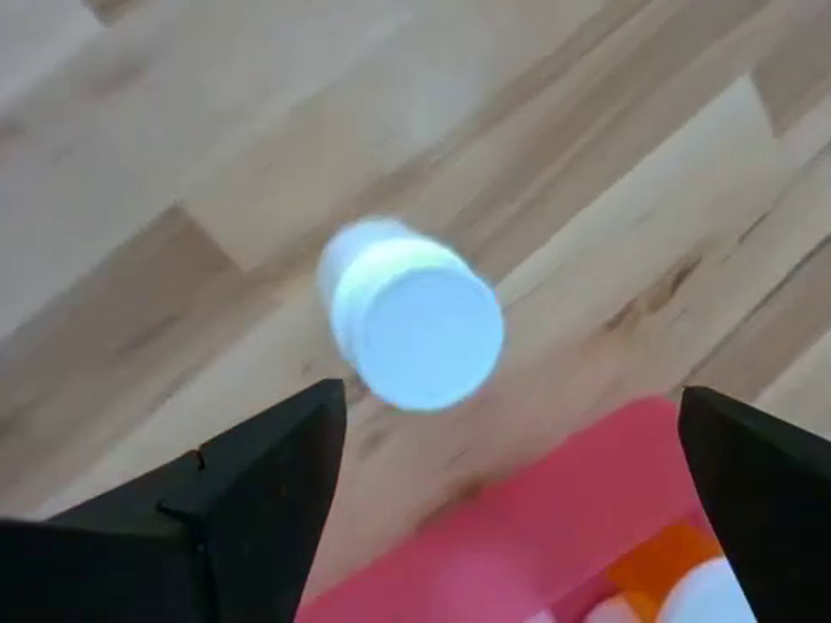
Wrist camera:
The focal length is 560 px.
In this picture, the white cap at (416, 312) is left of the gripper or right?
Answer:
Left.
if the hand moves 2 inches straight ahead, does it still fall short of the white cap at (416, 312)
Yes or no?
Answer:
No.
